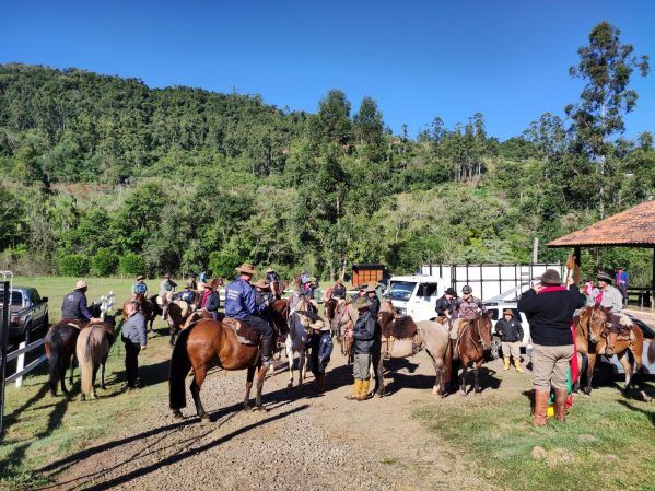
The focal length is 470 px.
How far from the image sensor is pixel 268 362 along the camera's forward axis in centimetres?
795

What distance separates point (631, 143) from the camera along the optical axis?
3375 cm

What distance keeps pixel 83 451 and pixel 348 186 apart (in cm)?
3413

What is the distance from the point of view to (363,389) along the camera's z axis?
8.34 metres

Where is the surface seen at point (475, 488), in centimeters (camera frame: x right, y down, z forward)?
(159, 262, 506)

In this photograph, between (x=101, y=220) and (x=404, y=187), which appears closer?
(x=101, y=220)

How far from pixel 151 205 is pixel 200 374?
1519 inches

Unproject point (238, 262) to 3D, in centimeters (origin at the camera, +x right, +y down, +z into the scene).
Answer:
(-744, 147, 3945)

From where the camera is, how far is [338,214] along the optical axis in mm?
38561

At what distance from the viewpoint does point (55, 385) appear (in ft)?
27.7

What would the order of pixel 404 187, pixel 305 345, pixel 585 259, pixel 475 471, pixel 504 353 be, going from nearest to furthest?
pixel 475 471, pixel 305 345, pixel 504 353, pixel 585 259, pixel 404 187

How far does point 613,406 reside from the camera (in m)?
7.37

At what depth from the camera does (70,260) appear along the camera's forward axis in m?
38.4

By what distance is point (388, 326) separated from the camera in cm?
913

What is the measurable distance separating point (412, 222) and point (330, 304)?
29.5 m

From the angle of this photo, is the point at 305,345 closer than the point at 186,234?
Yes

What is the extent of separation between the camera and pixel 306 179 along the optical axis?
41689 millimetres

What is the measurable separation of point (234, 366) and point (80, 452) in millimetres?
2340

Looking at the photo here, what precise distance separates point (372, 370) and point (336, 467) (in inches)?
133

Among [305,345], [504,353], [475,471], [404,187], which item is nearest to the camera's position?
[475,471]

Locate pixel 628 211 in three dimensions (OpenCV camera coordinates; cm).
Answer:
(1334, -151, 2080)

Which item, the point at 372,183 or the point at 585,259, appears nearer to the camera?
the point at 585,259

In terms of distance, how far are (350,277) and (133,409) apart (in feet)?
97.9
